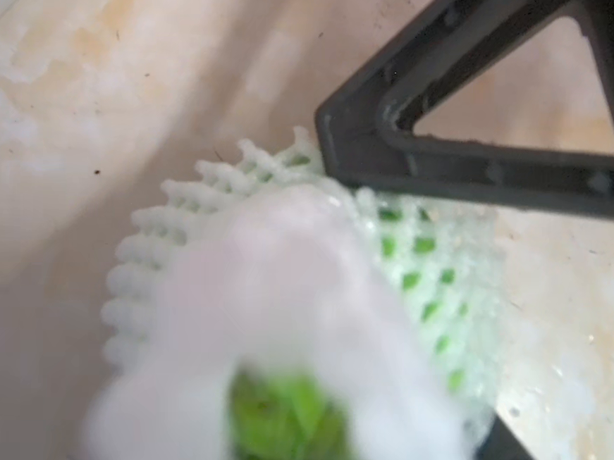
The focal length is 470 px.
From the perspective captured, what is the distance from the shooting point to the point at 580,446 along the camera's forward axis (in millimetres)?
145

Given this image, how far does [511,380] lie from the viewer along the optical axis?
14.6 centimetres

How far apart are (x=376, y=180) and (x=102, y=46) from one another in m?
0.11

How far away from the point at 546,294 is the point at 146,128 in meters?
0.14

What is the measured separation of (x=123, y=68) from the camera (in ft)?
0.49

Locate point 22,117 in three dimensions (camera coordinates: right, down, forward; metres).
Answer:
(-0.084, -0.031, 0.139)

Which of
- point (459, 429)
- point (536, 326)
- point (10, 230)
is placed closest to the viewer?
point (459, 429)

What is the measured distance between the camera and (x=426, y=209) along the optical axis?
91 millimetres

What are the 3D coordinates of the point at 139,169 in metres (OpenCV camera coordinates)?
(-0.049, -0.018, 0.142)

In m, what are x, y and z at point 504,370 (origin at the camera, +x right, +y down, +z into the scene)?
(0.059, 0.038, 0.147)

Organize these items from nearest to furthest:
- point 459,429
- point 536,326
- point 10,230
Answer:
1. point 459,429
2. point 10,230
3. point 536,326

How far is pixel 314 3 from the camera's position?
0.551ft

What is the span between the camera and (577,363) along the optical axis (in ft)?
0.50

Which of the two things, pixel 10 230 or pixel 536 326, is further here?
pixel 536 326

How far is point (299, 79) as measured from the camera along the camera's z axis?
15.9cm

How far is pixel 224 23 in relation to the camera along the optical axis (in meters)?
0.16

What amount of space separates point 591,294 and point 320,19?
128mm

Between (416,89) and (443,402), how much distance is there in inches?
1.92

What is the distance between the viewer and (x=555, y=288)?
157 mm

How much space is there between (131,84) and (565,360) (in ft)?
0.52

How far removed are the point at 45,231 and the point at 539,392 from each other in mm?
148

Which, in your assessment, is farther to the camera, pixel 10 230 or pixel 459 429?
pixel 10 230
